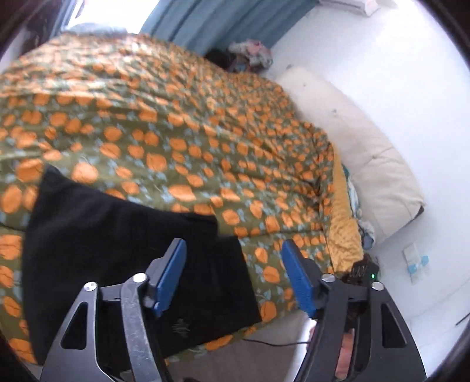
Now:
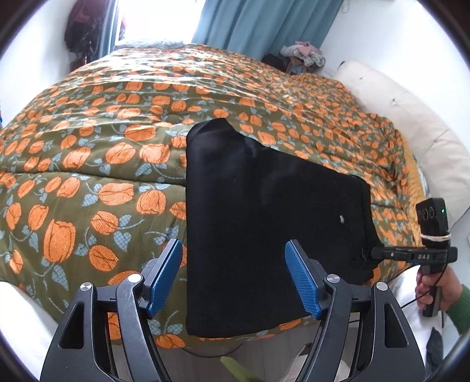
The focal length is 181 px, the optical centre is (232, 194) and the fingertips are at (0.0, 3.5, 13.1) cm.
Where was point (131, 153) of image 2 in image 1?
[18, 200]
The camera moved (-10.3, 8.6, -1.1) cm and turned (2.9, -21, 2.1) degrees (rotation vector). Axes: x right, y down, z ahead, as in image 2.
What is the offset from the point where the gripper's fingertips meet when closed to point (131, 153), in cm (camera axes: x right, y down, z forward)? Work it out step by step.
Same point in image 1: (18, 200)
Lens distortion: too large to triangulate
Depth by eye ≈ 22.6 cm
Right of the camera ≈ -14.4 cm
Down from the camera ≈ -5.9 cm
Offset = (right, down, depth) − fingertips = (-14.4, -5.9, 22.6) − (0.0, 3.5, 13.1) = (-14.4, -9.4, 9.5) cm
Between the fingers? no
